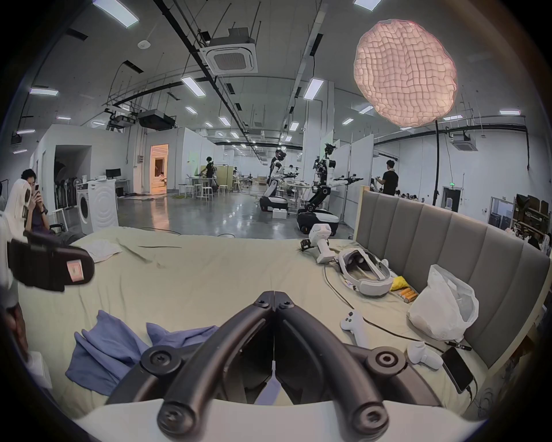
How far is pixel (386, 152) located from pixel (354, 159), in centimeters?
579.4

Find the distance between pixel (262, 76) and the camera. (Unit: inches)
174.3

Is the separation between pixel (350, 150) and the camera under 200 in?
yes

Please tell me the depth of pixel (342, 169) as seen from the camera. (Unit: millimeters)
3369

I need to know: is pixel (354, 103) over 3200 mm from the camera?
yes

